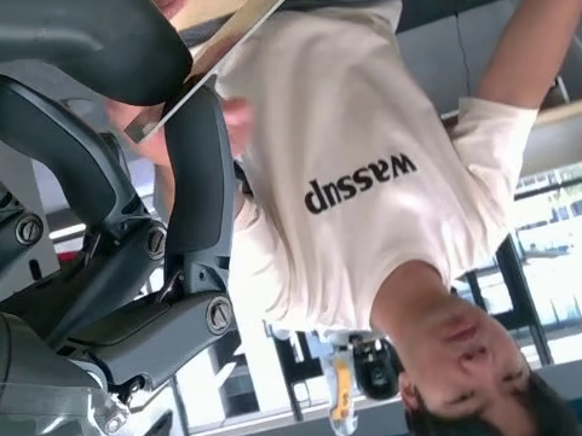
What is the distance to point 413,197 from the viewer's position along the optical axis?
2.384 feet

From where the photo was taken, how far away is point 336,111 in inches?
28.82

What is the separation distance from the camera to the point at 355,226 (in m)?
0.73

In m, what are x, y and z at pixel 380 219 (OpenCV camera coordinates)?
(0.117, 0.001, 0.724)

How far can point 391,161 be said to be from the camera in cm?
72.8

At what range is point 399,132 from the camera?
2.414 ft

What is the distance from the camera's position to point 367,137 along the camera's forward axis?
731 mm

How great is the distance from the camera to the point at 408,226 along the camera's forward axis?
726 mm

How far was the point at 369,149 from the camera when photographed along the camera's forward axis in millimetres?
729
